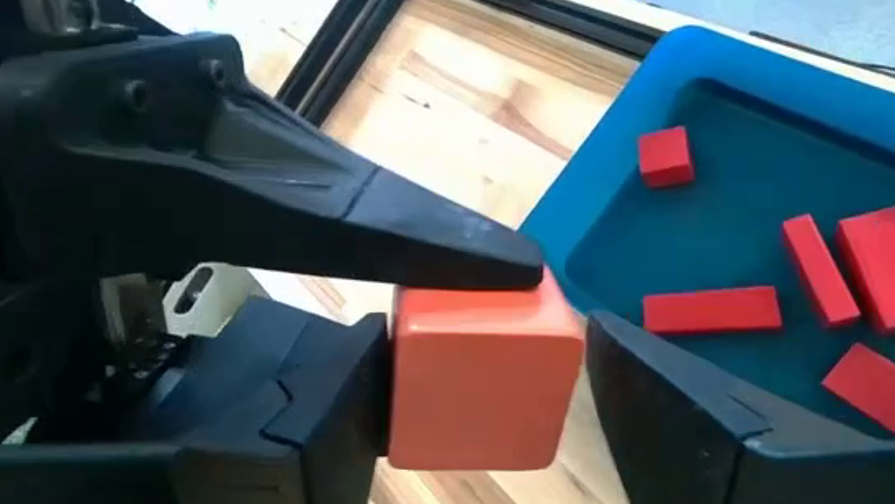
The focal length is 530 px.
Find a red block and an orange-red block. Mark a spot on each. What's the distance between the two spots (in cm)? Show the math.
Red block: pixel (882, 249), depth ≈ 28.0 cm
Orange-red block: pixel (486, 344), depth ≈ 8.8 cm
Gap across the image ≈ 22.8 cm
Depth gap = 28.0 − 8.8 = 19.2 cm
Straight-line distance = √(gap across the image² + depth gap²) = √(22.8² + 19.2²) = 29.8 cm
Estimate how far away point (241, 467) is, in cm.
4.5
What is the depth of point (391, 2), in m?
0.571
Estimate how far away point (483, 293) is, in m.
0.099
